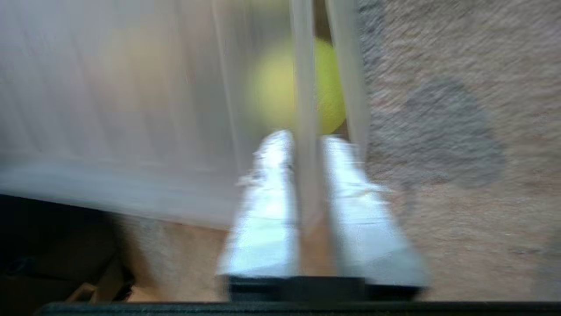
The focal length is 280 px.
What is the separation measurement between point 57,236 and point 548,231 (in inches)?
23.44

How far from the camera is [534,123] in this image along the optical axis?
17.5 centimetres

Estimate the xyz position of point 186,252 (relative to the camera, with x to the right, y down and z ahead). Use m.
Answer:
(-0.162, 0.157, 0.481)

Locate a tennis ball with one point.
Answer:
(326, 87)

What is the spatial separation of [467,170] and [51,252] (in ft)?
1.82

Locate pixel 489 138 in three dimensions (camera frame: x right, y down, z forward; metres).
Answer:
(0.142, -0.015, 0.190)

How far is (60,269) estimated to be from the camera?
45.1 centimetres

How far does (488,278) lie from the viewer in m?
0.25

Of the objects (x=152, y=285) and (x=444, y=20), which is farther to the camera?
(x=152, y=285)

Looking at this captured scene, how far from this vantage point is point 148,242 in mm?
523

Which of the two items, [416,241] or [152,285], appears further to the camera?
[152,285]

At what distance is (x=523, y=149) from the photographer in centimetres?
18.5

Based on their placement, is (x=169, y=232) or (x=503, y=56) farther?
(x=169, y=232)

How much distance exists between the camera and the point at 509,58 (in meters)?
0.16

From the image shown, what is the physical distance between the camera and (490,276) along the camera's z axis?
0.817 feet

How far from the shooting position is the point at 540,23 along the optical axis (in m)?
0.15

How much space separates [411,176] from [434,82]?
79mm

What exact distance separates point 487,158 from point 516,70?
6.2 centimetres
